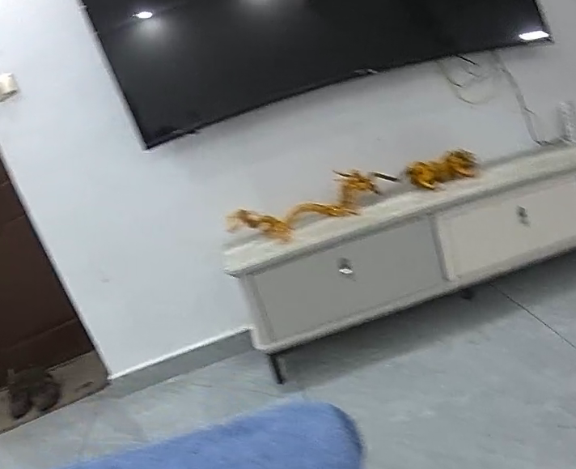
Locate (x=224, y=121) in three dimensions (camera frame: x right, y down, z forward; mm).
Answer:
(-200, -386, 1654)

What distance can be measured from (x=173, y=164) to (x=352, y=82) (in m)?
0.676

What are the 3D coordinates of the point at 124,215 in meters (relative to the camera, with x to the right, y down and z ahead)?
(-0.560, -0.079, 1.682)

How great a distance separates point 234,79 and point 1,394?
2024 millimetres

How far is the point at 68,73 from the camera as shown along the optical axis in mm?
1546

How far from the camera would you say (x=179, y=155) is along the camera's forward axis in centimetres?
165.9

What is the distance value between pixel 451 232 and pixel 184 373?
1111mm

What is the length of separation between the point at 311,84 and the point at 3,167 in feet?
5.087

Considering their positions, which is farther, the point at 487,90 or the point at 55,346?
the point at 55,346

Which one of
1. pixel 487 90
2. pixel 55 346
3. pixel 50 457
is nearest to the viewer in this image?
pixel 50 457

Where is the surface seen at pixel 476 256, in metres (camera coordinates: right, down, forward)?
(0.618, 0.041, 1.559)

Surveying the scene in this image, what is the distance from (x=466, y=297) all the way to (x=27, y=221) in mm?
1998

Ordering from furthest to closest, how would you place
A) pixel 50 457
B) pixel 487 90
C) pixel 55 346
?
pixel 55 346 > pixel 487 90 > pixel 50 457

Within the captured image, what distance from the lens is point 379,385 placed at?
1373 millimetres

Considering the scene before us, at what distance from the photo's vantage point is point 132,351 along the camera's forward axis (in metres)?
1.801

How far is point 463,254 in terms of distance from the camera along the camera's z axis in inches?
61.08

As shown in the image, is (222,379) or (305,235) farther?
(222,379)

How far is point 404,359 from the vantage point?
1464 mm

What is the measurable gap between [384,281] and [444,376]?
0.349m

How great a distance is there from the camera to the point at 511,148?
1.802m

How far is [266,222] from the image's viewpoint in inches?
63.40

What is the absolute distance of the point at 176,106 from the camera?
155.1 centimetres

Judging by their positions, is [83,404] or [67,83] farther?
[83,404]
